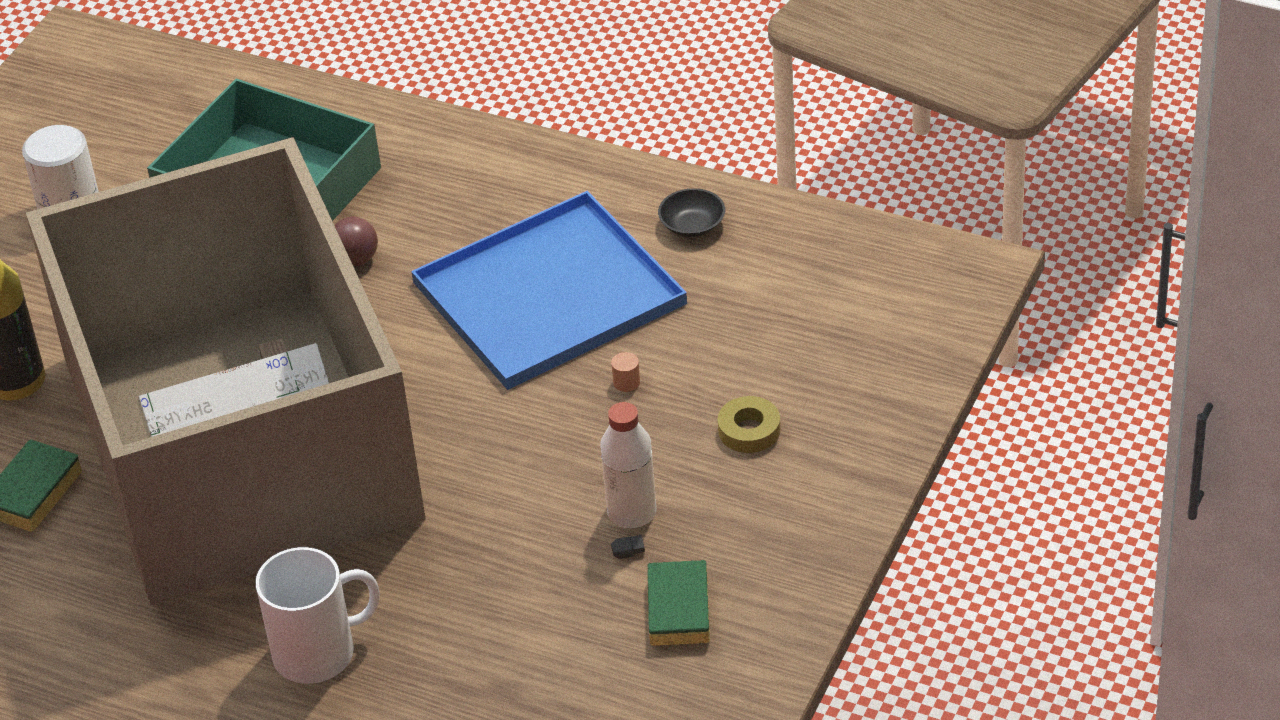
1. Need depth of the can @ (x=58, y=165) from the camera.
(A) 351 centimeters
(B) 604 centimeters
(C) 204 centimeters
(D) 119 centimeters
A
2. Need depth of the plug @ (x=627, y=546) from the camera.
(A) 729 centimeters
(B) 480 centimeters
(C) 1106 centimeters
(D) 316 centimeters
D
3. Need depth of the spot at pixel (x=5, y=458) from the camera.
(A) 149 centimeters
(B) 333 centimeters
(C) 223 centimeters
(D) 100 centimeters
B
